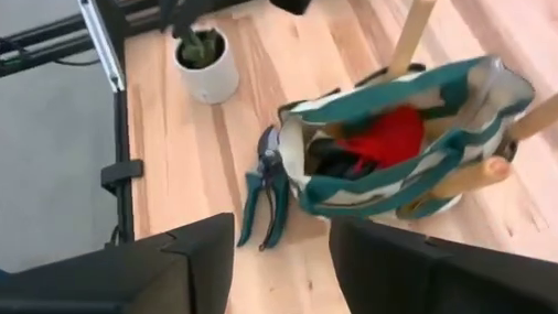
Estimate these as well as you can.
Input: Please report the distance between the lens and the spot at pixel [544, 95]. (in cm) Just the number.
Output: 45.5
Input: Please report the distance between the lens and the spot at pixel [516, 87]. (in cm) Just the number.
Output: 30.6
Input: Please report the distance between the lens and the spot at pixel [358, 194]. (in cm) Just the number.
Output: 29.4
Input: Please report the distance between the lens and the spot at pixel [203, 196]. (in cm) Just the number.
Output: 44.7
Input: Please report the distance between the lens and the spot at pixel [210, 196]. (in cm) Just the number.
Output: 44.6
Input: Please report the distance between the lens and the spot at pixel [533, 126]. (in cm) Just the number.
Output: 29.6
